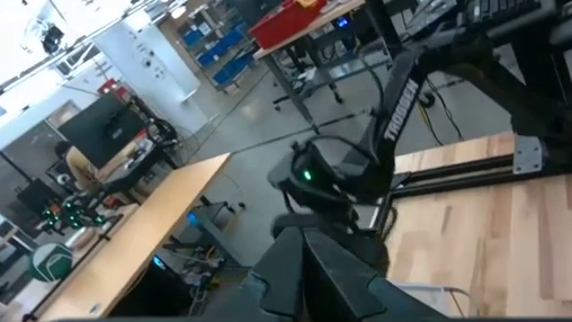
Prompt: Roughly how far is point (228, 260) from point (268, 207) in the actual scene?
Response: roughly 0.64 m

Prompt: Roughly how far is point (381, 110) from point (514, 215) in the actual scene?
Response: roughly 0.39 m

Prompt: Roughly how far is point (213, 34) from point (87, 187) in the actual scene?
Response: roughly 3.50 m

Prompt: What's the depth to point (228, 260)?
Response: roughly 2.61 m

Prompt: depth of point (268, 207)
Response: roughly 3.08 m

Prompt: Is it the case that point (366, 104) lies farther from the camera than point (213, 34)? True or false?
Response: false

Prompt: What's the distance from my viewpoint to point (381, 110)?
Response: roughly 0.53 m

